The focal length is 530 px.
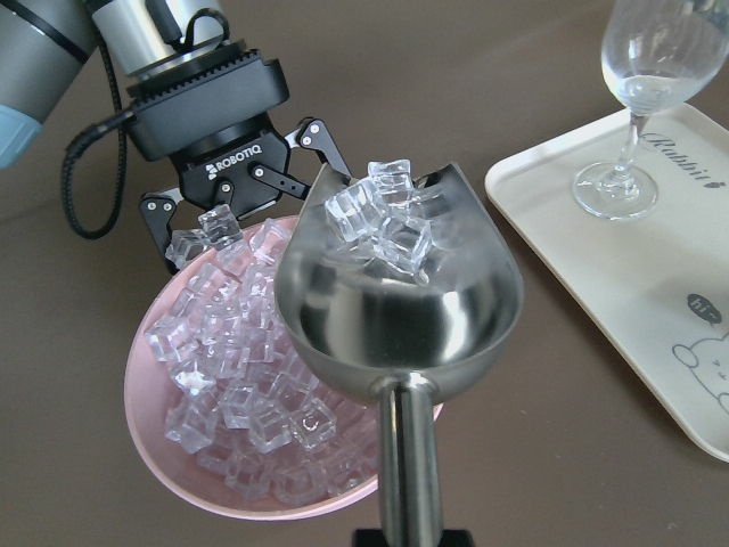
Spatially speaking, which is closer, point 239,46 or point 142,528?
point 239,46

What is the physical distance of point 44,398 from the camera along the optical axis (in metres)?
0.421

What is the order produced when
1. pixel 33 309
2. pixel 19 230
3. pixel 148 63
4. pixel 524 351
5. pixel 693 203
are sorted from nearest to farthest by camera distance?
pixel 148 63, pixel 524 351, pixel 693 203, pixel 33 309, pixel 19 230

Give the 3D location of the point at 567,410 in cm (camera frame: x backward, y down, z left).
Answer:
(-35.8, 9.5, -13.7)

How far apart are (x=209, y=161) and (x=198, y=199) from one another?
0.030 metres

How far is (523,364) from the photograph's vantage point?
1.255ft

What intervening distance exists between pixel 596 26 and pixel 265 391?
56.3 centimetres

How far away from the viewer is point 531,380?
375mm

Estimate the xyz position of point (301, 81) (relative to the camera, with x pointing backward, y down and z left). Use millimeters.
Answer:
(-634, -229, 78)

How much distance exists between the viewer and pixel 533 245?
0.433 metres

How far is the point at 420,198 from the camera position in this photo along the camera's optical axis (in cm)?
21.0

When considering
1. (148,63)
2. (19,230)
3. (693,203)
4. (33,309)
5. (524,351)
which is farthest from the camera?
(19,230)

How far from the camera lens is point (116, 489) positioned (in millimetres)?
369

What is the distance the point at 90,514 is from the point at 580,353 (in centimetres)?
36.2

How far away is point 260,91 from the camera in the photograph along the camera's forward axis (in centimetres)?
30.5

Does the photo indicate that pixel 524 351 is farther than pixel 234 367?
Yes

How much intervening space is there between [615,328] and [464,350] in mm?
270

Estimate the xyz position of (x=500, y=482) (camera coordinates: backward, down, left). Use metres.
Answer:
(-0.338, 0.135, -0.086)

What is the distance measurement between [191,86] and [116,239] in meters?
0.279

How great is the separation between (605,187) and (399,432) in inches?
15.99

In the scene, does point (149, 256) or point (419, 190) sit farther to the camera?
point (149, 256)

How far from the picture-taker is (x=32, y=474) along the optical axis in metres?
0.384

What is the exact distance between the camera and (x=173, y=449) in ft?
1.033
